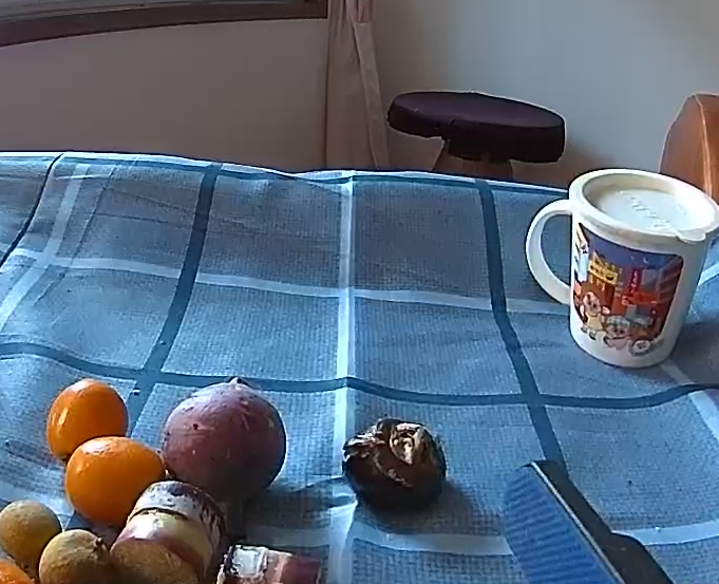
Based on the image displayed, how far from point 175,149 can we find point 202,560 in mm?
1794

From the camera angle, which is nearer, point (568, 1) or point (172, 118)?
point (172, 118)

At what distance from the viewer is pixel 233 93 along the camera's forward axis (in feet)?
6.582

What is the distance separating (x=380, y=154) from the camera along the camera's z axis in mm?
2542

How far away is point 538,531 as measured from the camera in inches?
4.22

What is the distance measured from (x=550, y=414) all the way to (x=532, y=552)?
0.234m

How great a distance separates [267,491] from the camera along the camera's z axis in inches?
10.23

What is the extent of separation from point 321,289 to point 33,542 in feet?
0.855

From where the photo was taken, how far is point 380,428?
10.75 inches

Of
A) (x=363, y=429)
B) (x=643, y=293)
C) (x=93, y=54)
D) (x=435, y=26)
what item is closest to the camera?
(x=363, y=429)

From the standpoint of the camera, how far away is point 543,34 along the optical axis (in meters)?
2.281

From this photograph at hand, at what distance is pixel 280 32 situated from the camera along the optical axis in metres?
2.130

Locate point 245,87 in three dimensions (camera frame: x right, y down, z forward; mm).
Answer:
(-364, -680, 2053)

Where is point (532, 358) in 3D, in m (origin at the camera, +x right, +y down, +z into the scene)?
(0.105, 0.040, 0.381)

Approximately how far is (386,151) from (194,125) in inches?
35.82

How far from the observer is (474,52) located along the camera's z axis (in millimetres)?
2429

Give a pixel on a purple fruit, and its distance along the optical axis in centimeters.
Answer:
(225,438), 23.0 centimeters

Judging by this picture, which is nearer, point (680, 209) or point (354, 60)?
point (680, 209)

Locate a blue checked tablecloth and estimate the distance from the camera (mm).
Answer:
(439,288), 434 mm
